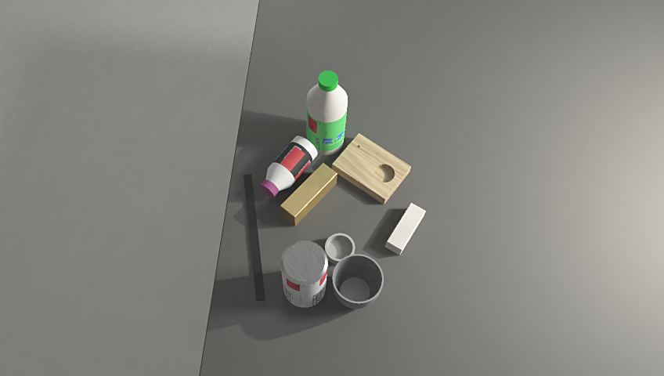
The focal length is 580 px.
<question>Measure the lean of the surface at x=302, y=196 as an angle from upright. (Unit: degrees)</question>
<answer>90</answer>
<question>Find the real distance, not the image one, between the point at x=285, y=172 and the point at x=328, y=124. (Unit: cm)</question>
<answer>11</answer>
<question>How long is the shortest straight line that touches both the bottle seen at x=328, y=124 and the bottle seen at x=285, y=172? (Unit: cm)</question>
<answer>1</answer>
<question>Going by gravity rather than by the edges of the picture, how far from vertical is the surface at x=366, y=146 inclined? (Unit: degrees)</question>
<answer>90</answer>
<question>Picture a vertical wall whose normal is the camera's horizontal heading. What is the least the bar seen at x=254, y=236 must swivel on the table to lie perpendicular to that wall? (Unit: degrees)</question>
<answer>13</answer>
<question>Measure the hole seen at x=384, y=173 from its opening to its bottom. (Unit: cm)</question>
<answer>1</answer>
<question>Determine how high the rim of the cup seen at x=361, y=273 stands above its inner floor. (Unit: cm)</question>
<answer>7</answer>
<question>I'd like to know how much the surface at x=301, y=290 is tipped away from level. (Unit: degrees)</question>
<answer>90</answer>
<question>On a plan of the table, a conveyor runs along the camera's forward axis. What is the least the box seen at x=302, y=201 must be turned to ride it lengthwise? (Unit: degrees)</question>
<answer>36</answer>
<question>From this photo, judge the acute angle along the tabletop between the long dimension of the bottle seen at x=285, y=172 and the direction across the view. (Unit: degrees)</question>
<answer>55</answer>
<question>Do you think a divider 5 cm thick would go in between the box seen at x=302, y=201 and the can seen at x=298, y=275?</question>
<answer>yes</answer>
